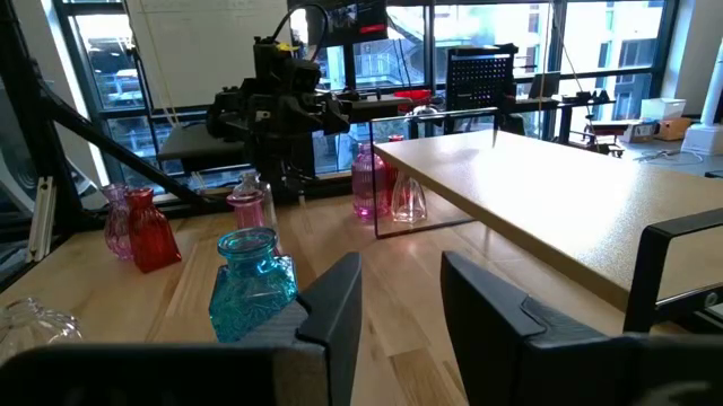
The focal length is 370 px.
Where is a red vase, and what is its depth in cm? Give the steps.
Position in the image: (154, 247)
Edges: (133, 191), (160, 267)
Size in pixels = √((160 - 133)² + (267 - 191)²) = 81 px
Actual size ≈ 11.3 cm
Distance = focal length × actual size / size in pixels = 370 × 11.3 / 81 = 51.6 cm
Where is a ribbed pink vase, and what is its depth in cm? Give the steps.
Position in the image: (114, 191)
Edges: (113, 184), (119, 257)
Size in pixels = √((119 - 113)² + (257 - 184)²) = 73 px
Actual size ≈ 10.9 cm
Distance = focal length × actual size / size in pixels = 370 × 10.9 / 73 = 55.2 cm
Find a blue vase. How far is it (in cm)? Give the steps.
Position in the image: (254, 289)
Edges: (214, 288), (294, 277)
Size in pixels = √((294 - 214)² + (288 - 277)²) = 81 px
Actual size ≈ 6.1 cm
Distance = focal length × actual size / size in pixels = 370 × 6.1 / 81 = 27.9 cm
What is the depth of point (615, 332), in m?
0.34
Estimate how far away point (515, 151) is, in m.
0.44
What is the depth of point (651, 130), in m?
4.42
